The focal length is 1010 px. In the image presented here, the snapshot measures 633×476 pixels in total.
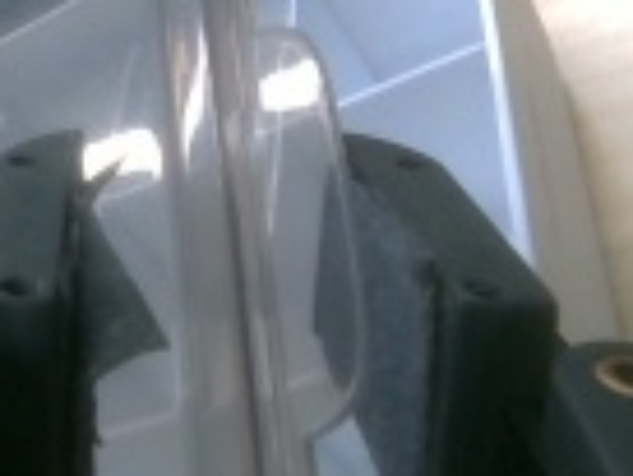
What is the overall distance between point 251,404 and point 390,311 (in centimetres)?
1.4

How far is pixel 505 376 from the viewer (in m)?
0.079

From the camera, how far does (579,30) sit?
0.319 meters

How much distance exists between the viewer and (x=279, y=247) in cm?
9.1

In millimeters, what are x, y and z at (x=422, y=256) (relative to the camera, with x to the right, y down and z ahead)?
(8, 1, 82)

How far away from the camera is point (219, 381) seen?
8.3cm

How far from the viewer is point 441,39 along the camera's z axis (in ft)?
1.012

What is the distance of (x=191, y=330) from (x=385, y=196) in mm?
20

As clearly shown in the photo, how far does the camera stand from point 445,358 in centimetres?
7.9

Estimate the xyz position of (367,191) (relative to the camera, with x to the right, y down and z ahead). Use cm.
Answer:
(0.4, -0.4, 9.1)

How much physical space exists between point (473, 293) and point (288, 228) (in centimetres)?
2.0

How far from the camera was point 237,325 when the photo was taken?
8.5cm

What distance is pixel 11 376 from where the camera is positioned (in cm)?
7.4

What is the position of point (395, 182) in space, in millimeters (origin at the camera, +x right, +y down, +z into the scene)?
(7, -5, 92)

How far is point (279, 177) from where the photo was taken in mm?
93
